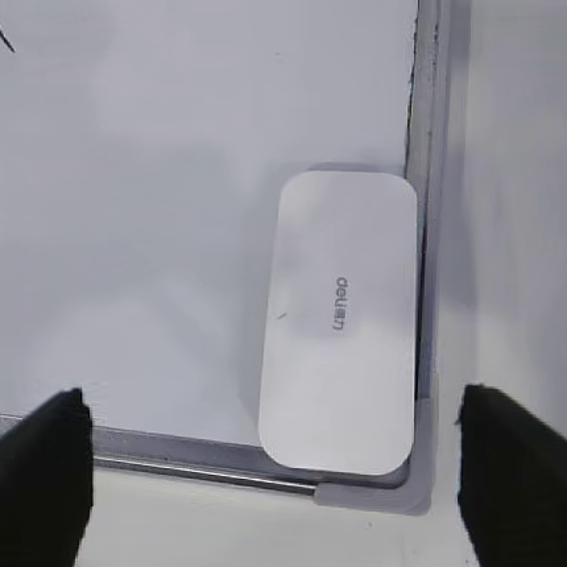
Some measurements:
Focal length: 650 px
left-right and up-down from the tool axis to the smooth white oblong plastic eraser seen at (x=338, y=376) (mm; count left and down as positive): [-29, 67]
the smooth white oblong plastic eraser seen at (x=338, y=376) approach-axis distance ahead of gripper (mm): 125
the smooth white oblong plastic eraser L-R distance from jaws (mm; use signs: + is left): -29
